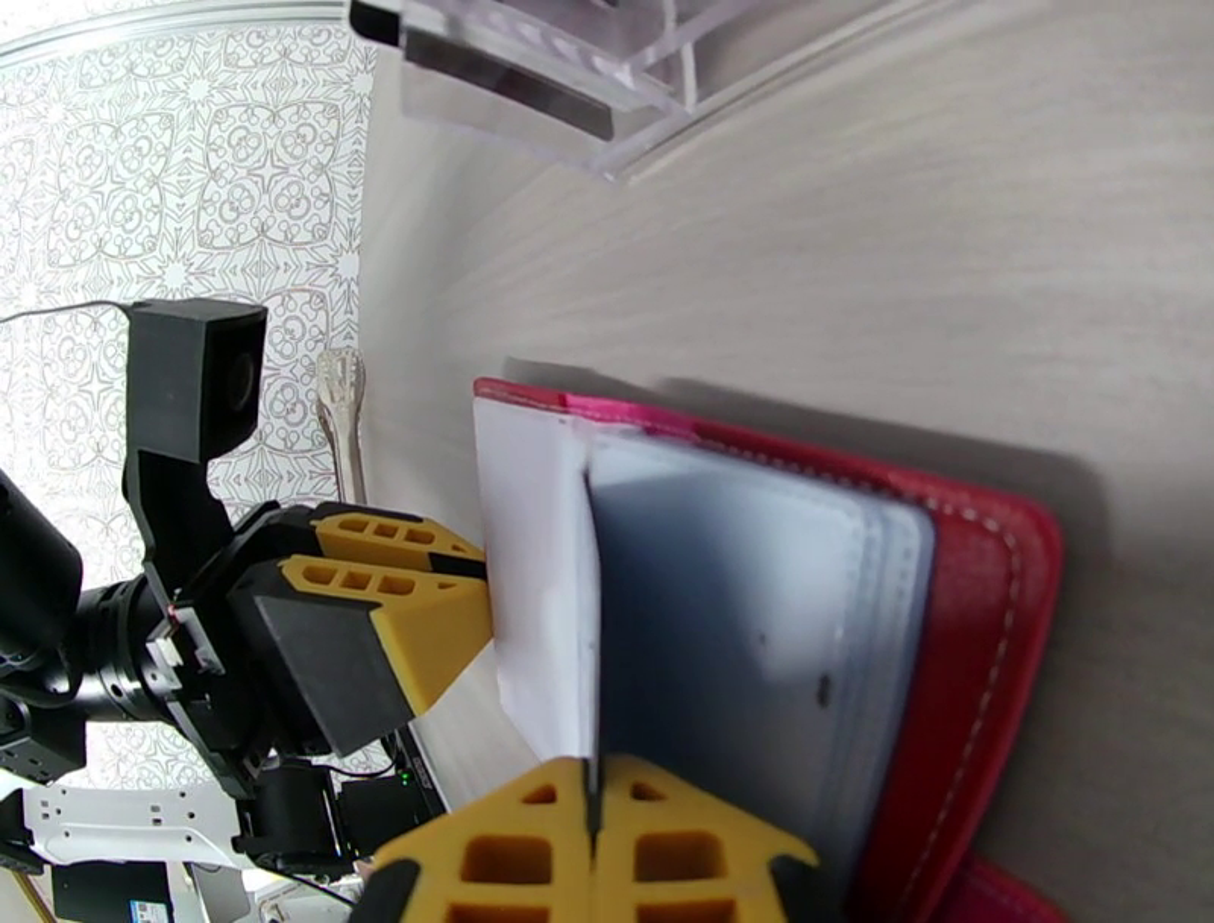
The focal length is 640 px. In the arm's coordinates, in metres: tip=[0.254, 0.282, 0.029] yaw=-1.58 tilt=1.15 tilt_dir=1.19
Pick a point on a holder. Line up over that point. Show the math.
Holder: pixel (971, 609)
Spot straight below the gripper: (673, 770)
Error right in the image ≈ 0.044 m
Error up in the image ≈ 0.041 m
Image right, in the arm's axes = (cos(yaw), sin(yaw)) = (cos(-1.58), sin(-1.58)) = (-0.009, -1.000)
Image up, in the arm's axes = (-sin(yaw), cos(yaw)) = (1.000, -0.009)
Move = error right × image right + error up × image up = 0.044 × (-0.009, -1.000) + 0.041 × (1.000, -0.009) = (0.041, -0.044) m
Goal = tip + move = (0.254, 0.282) + (0.041, -0.044) = (0.295, 0.238) m
Distance to move = √(0.041² + (-0.044)²) = 0.060 m
Lined up already (within 0.02 m)? 0.060 ≥ 0.02, so no
